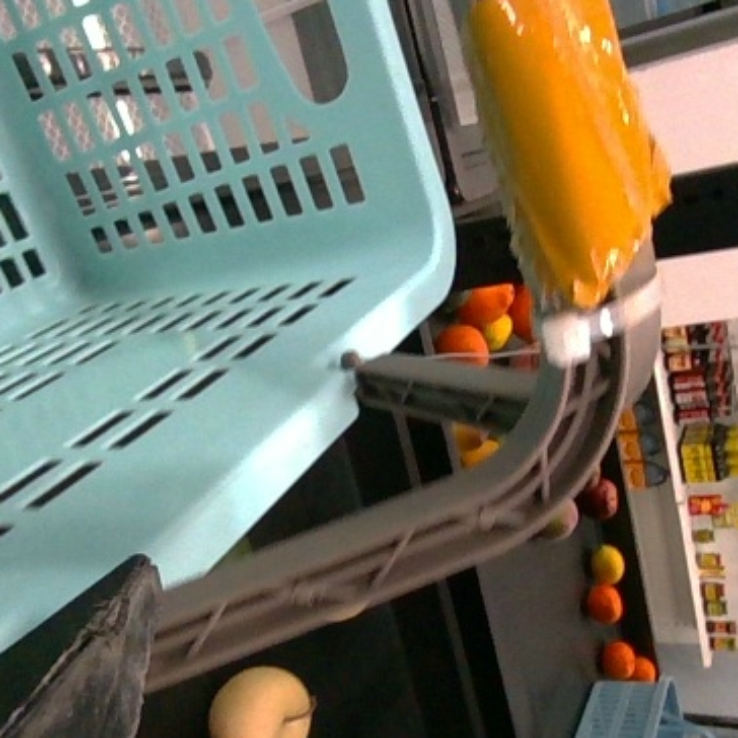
Question: distance from fingertips to the grey handle located at x=449, y=513, in inches? Just the number.
Answer: 1.7

Question: Could you estimate how far the light blue basket located at x=63, y=228 is from the fingertips of the gripper, in inches? Just the number.
Answer: 14.0

